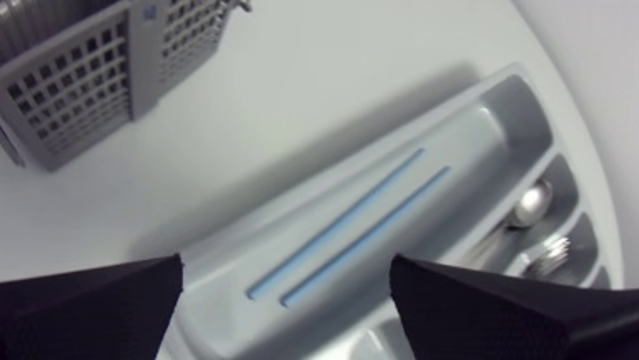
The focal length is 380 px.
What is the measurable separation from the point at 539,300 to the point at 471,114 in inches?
12.54

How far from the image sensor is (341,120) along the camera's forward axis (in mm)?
280

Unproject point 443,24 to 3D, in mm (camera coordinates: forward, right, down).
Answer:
(371, 137, -167)

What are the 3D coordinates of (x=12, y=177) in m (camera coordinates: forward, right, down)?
(0.175, -0.186, 0.000)

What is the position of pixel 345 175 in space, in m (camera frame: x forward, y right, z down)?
(0.213, 0.015, -0.002)

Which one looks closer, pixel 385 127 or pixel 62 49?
pixel 62 49

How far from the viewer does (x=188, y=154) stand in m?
0.227

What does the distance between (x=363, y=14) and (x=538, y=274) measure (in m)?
0.300

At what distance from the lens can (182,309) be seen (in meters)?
0.199

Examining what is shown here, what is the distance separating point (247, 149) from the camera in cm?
24.4

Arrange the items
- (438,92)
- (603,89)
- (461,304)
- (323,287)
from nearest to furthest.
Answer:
(461,304), (323,287), (438,92), (603,89)

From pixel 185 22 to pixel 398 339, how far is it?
21.9cm

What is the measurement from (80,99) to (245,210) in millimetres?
121

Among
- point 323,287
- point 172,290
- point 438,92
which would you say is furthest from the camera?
point 438,92

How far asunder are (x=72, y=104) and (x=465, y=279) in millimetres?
171

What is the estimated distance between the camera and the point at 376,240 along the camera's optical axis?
0.864ft

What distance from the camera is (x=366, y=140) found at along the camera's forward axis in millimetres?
284

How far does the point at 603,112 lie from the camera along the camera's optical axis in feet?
1.483

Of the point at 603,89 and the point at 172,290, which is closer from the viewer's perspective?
the point at 172,290

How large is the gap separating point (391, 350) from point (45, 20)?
278mm

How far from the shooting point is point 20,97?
0.109 m

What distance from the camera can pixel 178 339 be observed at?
16.7cm

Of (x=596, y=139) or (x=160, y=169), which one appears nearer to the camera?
(x=160, y=169)
